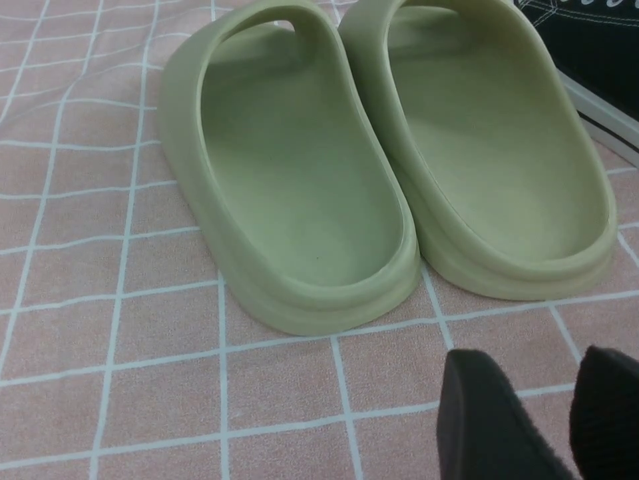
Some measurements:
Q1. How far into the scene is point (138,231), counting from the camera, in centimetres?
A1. 32.1

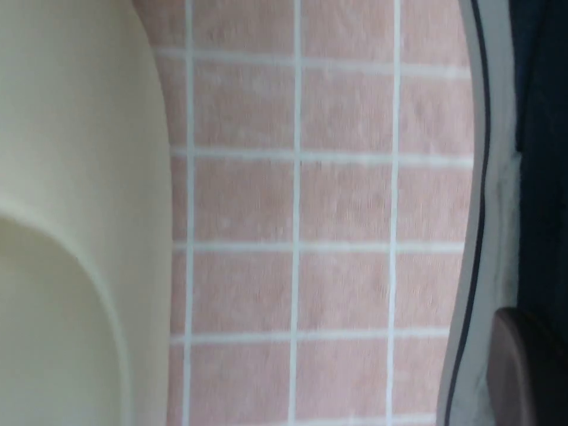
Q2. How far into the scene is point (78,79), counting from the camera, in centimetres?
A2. 19.3

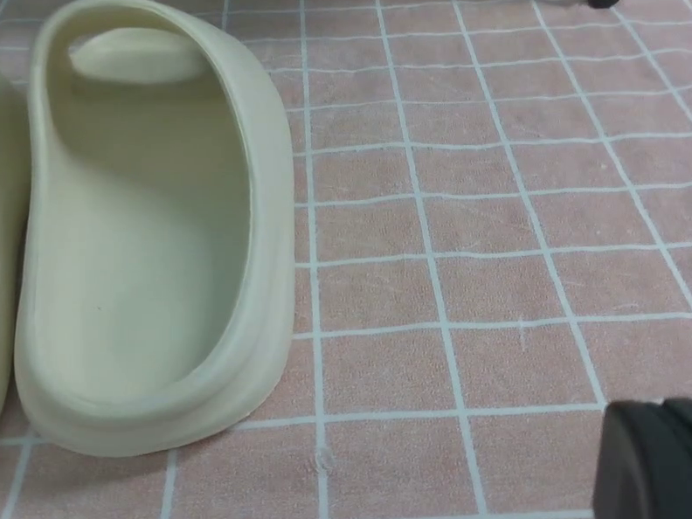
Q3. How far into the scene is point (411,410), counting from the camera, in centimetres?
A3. 27.0

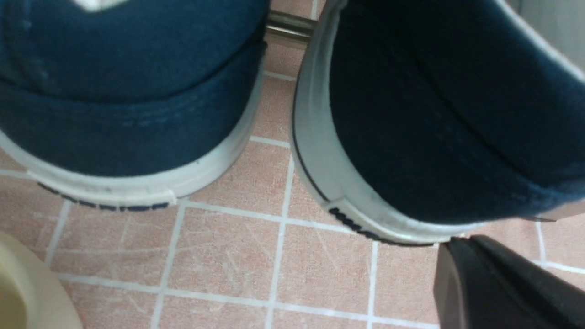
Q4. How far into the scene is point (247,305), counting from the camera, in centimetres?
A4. 18.5

